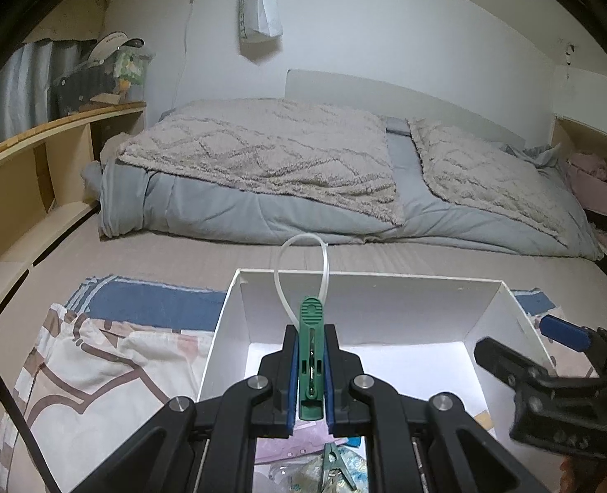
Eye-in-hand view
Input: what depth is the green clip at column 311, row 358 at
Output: Roughly 9.3 cm
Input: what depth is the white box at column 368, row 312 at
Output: Roughly 25.7 cm
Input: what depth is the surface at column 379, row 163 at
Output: Roughly 57.7 cm
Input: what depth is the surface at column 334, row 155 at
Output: Roughly 56.4 cm
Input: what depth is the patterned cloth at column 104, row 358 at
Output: Roughly 21.3 cm
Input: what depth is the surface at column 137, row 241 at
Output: Roughly 48.1 cm
